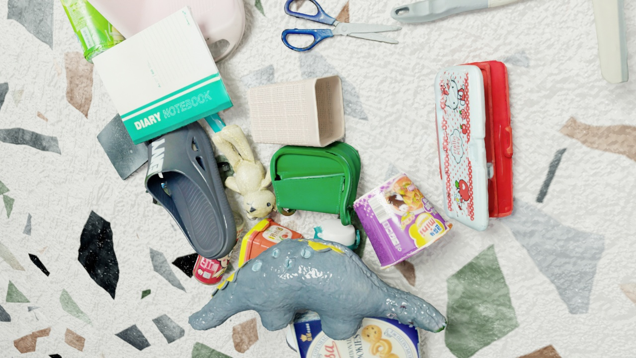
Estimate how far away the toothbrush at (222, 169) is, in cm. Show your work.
Edge pixels: (162, 188), (227, 162)
Physical size across the view ≈ 12.2 cm
Apparent size = √((227 − 162)² + (188 − 162)²) = 70 px
Focal length ≈ 460 px
Depth = focal length × physical size ÷ apparent size = 460 × 12.2 ÷ 70 = 80.2 cm
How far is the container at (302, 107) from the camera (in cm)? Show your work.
Edge pixels: (248, 109), (344, 109)
Physical size across the view ≈ 13.4 cm
Apparent size = 344 − 248 = 96 px
Depth = focal length × physical size ÷ apparent size = 460 × 13.4 ÷ 96 = 64.2 cm
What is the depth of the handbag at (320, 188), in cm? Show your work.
Edge pixels: (270, 175), (360, 175)
Physical size across the view ≈ 13.2 cm
Apparent size = 360 − 270 = 90 px
Depth = focal length × physical size ÷ apparent size = 460 × 13.2 ÷ 90 = 67.5 cm
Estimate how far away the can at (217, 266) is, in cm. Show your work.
Edge pixels: (236, 212), (202, 283)
Physical size across the view ≈ 13.5 cm
Apparent size = √((236 − 202)² + (283 − 212)²) = 79 px
Depth = focal length × physical size ÷ apparent size = 460 × 13.5 ÷ 79 = 78.6 cm
